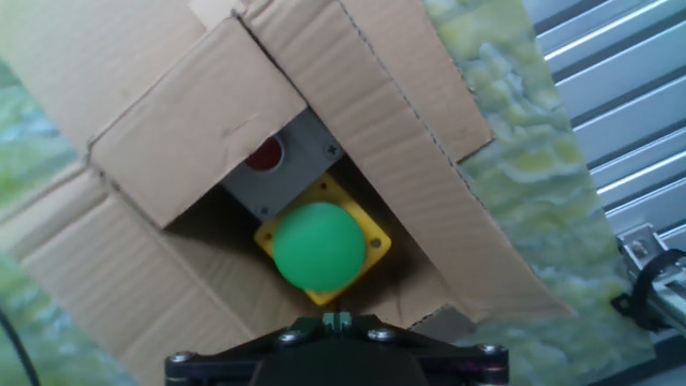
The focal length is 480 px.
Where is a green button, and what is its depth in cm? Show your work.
Location: (319, 247)
Edges: (273, 247), (364, 247)
Size in the image = 364 − 273 = 91 px
Physical size ≈ 5.6 cm
Distance = focal length × physical size / size in the image = 480 × 5.6 / 91 = 29.5 cm
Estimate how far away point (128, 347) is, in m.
0.23
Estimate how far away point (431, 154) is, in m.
0.19
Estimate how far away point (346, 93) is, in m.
0.20
